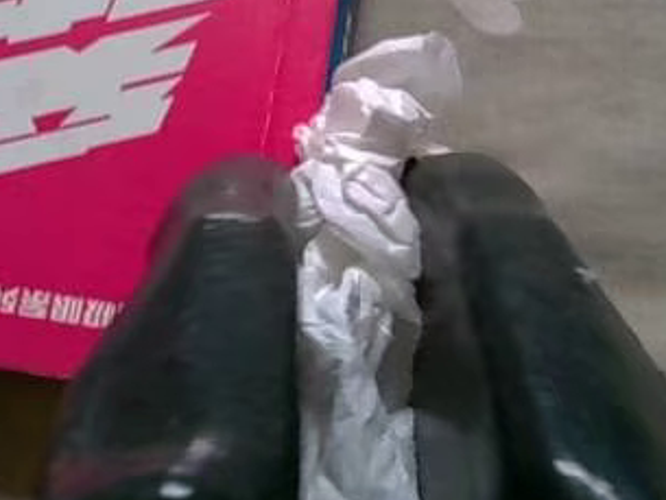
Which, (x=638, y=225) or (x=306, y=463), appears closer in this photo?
(x=306, y=463)

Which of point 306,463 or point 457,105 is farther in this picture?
point 457,105

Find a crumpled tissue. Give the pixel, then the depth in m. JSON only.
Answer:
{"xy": [363, 295], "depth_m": 0.101}

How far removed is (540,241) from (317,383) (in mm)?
27

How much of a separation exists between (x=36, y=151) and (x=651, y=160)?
0.262ft

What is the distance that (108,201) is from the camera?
0.341 feet

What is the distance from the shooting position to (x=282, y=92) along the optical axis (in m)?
0.105

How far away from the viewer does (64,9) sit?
0.107 meters

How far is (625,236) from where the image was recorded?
116mm

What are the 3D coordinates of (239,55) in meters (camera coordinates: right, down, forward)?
(-0.012, -0.024, 0.106)

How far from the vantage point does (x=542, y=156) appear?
0.378 ft

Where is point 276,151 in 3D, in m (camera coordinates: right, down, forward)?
(-0.007, -0.012, 0.106)

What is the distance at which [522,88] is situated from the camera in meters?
0.117

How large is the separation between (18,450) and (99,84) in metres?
0.046

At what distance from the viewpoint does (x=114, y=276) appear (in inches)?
4.04

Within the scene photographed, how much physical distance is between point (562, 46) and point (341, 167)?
1.39 inches

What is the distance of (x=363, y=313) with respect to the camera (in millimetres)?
99
